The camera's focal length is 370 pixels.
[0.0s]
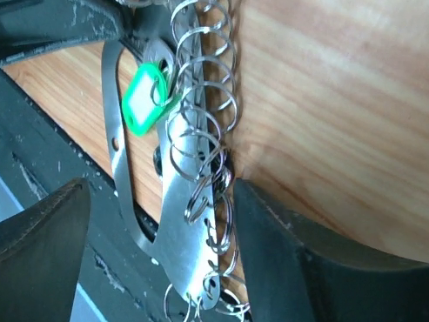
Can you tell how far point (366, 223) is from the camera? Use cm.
approx. 12.6 cm
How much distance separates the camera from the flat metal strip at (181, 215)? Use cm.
approx. 17.6 cm
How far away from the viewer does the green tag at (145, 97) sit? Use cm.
approx. 16.5 cm
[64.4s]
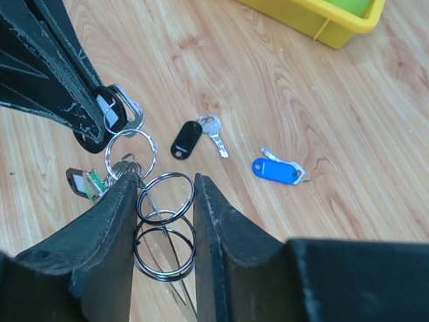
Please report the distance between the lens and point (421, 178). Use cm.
approx. 45.6 cm
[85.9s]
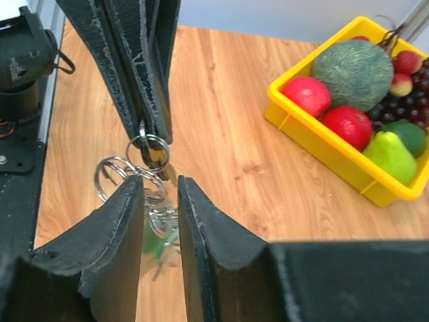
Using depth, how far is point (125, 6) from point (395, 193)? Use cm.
approx. 49.7 cm
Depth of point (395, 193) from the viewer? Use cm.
approx. 53.1 cm
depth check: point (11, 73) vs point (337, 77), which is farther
point (337, 77)
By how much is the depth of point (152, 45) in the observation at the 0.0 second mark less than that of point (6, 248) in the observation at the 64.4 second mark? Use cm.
15.8 cm
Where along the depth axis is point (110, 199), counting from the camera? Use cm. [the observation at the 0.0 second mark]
approx. 22.7 cm
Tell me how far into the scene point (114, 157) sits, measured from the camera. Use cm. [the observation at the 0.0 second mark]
approx. 20.8 cm
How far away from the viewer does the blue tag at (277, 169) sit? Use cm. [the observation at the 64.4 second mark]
approx. 40.8 cm
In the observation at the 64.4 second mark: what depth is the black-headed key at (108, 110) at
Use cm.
approx. 16.4 cm
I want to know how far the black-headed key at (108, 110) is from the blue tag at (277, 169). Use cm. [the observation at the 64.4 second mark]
approx. 27.1 cm
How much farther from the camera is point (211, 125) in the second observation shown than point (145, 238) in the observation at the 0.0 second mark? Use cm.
20.5 cm
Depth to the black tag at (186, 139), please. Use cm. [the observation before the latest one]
approx. 39.6 cm
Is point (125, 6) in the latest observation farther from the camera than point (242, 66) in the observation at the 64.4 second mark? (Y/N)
N
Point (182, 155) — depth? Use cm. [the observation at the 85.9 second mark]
approx. 52.2 cm
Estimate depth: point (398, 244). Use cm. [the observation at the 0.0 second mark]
approx. 12.2 cm
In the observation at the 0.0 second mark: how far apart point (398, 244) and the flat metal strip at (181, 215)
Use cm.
approx. 8.9 cm
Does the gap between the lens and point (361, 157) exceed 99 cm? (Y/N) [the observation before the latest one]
N
